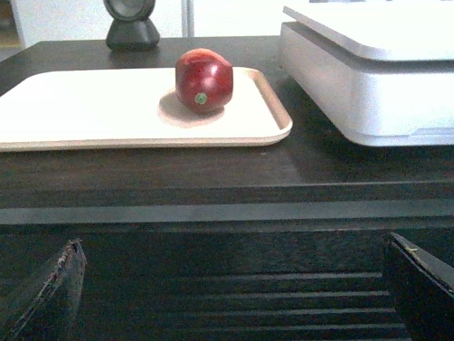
The side of the gripper that the white scale is on is the right.
The approach depth from the fingertips to the white scale is about 18.5 cm.
The straight-line distance between the gripper tips and the dark red mango is 27.5 cm.
Looking through the wrist camera, the vertical separation between the gripper's forward line and the white scale is 0.5 cm up.
